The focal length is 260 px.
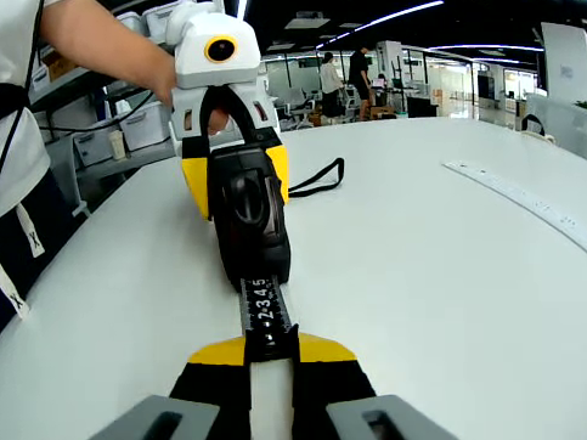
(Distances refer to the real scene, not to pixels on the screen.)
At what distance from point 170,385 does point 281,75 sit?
19.642 feet

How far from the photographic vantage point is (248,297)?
0.464 feet

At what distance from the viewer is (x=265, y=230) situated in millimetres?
150

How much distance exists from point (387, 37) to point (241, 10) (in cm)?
355.3

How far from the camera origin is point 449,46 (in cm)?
425.9

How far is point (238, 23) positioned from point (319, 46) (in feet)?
20.522

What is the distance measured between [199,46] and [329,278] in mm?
205

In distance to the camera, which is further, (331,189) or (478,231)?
(331,189)

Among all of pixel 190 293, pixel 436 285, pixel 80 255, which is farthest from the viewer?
pixel 80 255

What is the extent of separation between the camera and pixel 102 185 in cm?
126.3

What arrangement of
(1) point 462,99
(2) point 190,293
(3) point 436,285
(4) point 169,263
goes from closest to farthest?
(3) point 436,285, (2) point 190,293, (4) point 169,263, (1) point 462,99

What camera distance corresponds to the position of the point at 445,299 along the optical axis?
0.133 metres

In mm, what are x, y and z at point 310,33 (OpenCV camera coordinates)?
(464, -4187, 4673)

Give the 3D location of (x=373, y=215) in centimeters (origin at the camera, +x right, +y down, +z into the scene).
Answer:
(7.5, -0.4, 23.2)

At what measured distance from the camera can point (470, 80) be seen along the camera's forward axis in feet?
14.051

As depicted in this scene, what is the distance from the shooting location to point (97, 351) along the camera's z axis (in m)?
0.115

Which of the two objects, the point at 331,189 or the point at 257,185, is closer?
the point at 257,185

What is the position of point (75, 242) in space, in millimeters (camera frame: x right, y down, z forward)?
(-295, 33, 257)

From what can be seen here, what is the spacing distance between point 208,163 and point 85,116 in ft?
9.003

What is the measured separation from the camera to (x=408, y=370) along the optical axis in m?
0.100

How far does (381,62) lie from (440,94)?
61.38 inches

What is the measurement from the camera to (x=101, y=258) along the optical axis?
218 millimetres

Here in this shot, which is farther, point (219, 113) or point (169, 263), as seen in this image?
point (219, 113)
